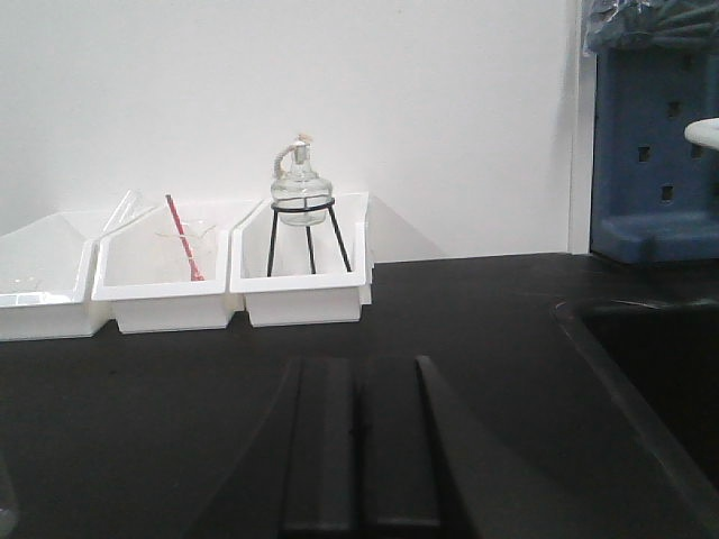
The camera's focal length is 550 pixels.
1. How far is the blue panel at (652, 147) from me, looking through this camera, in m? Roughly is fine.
0.76 metres
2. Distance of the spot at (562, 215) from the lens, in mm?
821 millimetres
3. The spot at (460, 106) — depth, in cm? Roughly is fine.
78 centimetres
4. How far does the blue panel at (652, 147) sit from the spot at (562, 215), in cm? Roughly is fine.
15 centimetres
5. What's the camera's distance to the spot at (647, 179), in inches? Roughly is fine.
30 inches
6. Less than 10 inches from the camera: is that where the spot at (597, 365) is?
nope
